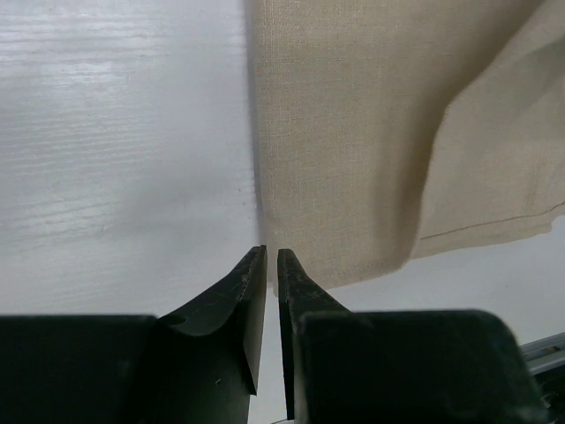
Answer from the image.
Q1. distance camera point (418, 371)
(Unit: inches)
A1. 1.2

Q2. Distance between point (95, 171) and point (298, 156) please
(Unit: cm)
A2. 10.6

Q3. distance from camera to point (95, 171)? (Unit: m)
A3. 0.170

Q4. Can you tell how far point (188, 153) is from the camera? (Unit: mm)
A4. 180

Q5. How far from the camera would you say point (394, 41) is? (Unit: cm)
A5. 19.0

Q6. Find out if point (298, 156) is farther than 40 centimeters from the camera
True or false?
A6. false

